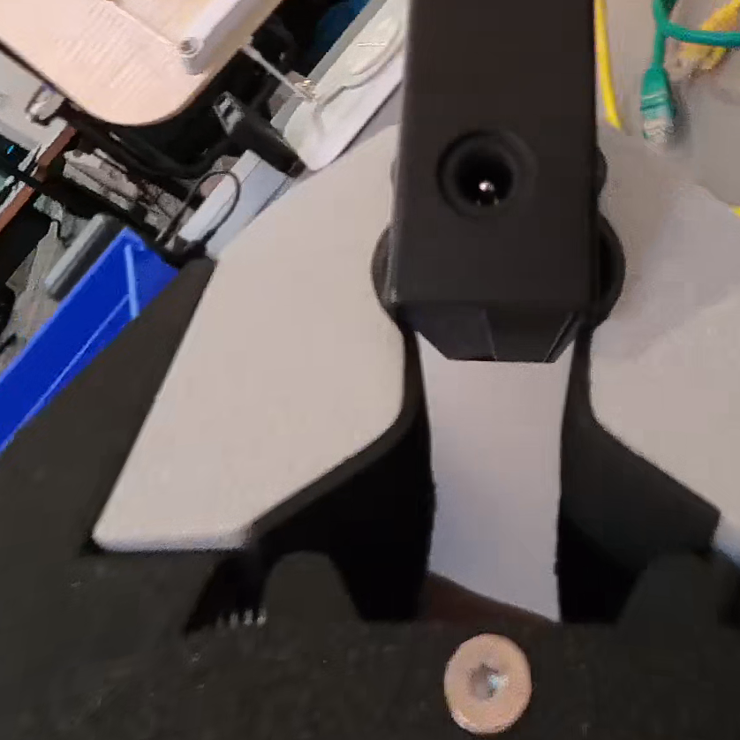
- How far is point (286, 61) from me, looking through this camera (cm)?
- Approx. 182.2 centimeters.
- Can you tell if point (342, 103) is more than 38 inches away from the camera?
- No.
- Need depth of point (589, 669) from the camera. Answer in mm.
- Approx. 55 millimeters.
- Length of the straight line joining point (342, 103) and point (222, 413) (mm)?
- Approx. 551 millimeters.
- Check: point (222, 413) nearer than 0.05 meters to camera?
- No.
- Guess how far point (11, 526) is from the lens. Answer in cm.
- Approx. 7.5 centimeters.
